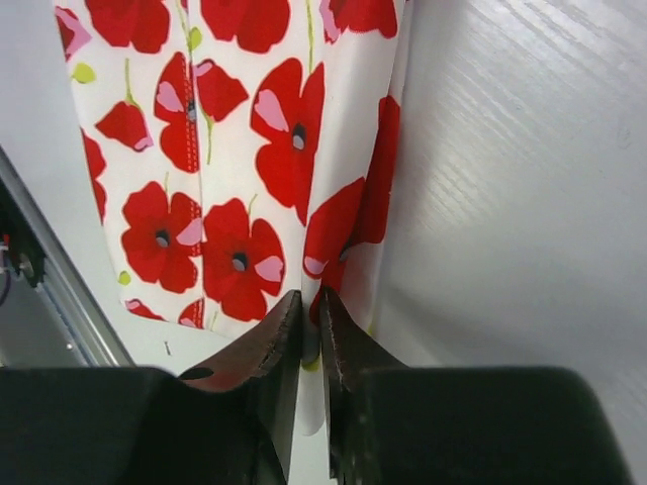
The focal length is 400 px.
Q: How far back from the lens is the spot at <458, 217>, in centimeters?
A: 12.3
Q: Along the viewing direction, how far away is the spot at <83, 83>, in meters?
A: 0.207
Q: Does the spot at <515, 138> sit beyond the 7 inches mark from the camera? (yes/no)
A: No
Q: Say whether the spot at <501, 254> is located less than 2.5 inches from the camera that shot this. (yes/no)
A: No
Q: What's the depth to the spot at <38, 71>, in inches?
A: 11.9
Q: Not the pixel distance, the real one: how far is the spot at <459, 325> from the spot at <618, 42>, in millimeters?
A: 88
